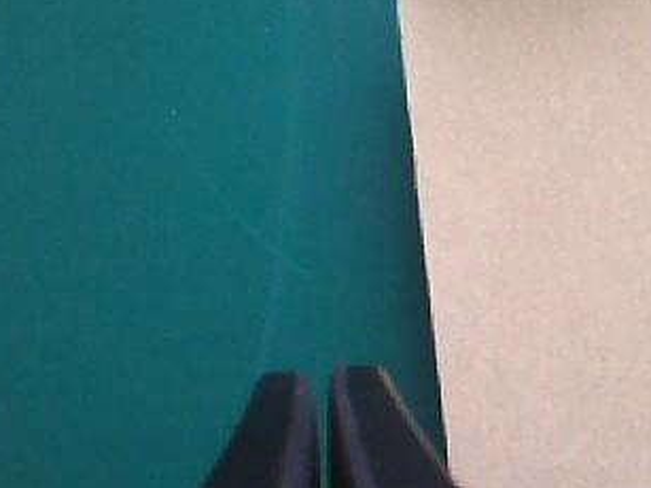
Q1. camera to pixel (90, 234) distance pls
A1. 417 millimeters

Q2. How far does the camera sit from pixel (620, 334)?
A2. 337 millimeters

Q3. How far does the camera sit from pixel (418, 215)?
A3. 377 millimeters

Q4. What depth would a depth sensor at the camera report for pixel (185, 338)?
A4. 393 millimeters

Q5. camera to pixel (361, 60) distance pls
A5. 401 millimeters

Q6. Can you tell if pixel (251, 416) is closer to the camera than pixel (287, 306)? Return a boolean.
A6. true

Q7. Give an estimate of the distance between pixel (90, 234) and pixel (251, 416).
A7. 324 millimeters

